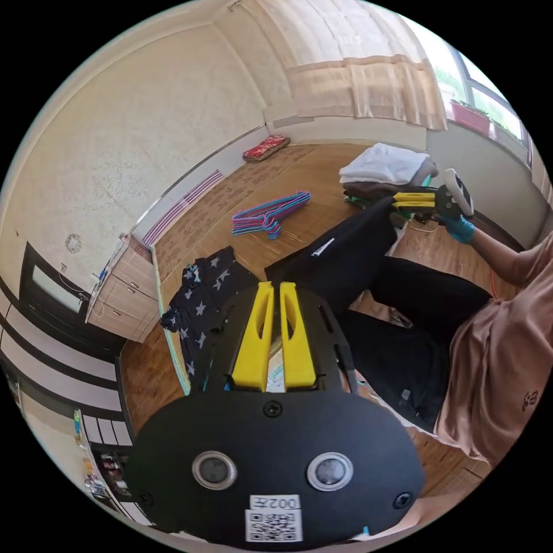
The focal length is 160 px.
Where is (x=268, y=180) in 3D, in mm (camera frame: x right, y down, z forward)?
(-104, -932, 1333)

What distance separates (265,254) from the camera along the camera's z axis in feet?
2.69

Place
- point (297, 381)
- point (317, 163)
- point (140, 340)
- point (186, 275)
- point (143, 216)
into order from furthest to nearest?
point (140, 340), point (143, 216), point (317, 163), point (186, 275), point (297, 381)

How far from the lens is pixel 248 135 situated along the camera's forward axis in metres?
1.75

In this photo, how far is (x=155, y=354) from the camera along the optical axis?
1.65 m

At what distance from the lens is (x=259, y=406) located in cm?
4.6

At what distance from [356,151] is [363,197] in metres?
1.01

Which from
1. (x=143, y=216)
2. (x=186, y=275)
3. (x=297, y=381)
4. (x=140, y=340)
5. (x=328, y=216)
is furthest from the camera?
(x=140, y=340)

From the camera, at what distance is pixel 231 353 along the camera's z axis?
7.0 centimetres

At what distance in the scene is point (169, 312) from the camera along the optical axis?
883 millimetres

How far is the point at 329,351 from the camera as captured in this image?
0.234 ft

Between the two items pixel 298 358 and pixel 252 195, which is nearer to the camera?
pixel 298 358

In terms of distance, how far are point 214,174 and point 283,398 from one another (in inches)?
96.17

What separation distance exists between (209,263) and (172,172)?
62.77 inches

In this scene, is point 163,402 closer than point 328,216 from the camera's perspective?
No

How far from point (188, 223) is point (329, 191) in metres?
1.45

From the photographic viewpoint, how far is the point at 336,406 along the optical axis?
4.5 cm

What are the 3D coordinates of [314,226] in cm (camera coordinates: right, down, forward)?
(17.6, -28.0, 79.8)

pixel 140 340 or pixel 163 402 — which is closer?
pixel 163 402

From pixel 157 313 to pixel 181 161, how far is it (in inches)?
79.46

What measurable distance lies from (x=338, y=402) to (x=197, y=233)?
1557mm

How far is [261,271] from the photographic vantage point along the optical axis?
769 millimetres

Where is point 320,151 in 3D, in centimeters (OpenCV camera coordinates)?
(41.5, -133.0, 132.5)
